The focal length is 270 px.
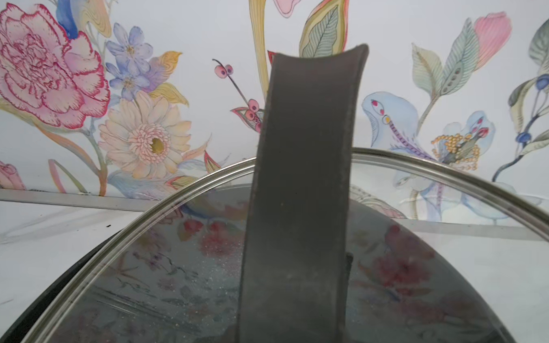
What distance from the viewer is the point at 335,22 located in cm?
24.9

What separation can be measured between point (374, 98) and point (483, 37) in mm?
98

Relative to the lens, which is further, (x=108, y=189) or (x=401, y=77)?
(x=108, y=189)

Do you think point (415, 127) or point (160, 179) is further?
point (160, 179)

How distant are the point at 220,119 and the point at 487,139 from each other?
294 millimetres

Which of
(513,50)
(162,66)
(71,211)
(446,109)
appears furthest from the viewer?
(71,211)

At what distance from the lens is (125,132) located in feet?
1.158

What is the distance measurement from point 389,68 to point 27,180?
1.749ft

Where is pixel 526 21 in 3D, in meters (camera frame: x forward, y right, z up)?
(0.223, 0.207, 0.114)

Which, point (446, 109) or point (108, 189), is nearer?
point (446, 109)

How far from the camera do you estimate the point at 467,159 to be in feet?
0.988

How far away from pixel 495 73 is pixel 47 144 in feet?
1.756

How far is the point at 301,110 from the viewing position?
3.26 inches

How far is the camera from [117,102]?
1.087 ft

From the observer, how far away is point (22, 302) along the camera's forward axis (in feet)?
0.903

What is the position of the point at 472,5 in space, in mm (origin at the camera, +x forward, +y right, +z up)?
(224, 163, 126)

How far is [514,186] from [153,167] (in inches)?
17.79

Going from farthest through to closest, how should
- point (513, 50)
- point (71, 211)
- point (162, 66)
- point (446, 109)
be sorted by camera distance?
1. point (71, 211)
2. point (162, 66)
3. point (446, 109)
4. point (513, 50)

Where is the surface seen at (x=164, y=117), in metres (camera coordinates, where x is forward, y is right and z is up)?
(0.333, -0.131, 0.059)

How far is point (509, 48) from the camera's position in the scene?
0.772 ft

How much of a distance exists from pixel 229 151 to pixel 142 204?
0.154 meters

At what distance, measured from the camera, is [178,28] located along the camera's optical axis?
27.4 cm

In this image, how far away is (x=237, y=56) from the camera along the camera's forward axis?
28.0 centimetres
